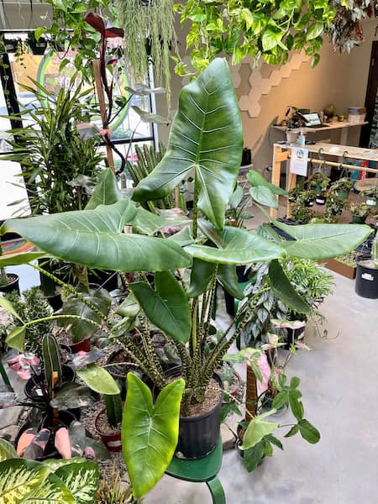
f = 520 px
The physical length of the plastic nursery pot at (198, 428) comes to roughly 30 cm.
